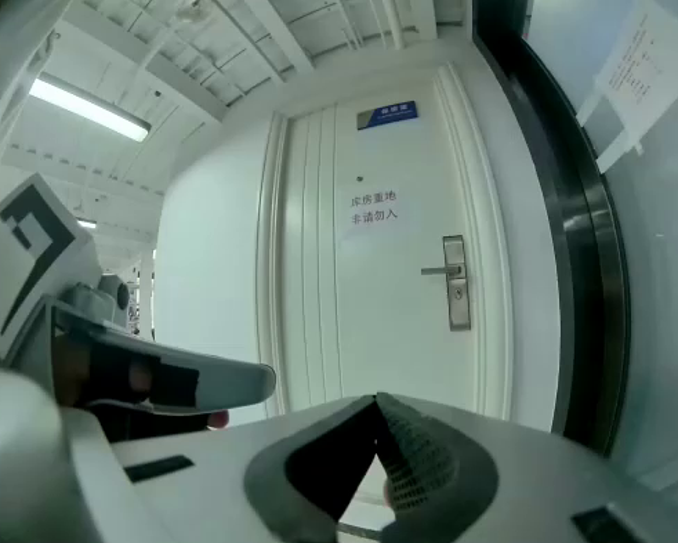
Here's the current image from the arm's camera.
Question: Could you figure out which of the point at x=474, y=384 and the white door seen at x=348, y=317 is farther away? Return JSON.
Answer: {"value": "white door seen at x=348, y=317"}

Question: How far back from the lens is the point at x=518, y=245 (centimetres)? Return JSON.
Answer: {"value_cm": 55.4}

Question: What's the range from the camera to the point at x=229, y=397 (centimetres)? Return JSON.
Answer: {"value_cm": 11.6}

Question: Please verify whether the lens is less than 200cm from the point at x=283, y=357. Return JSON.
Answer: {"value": true}

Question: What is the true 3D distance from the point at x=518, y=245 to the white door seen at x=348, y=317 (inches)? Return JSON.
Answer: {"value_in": 27.2}

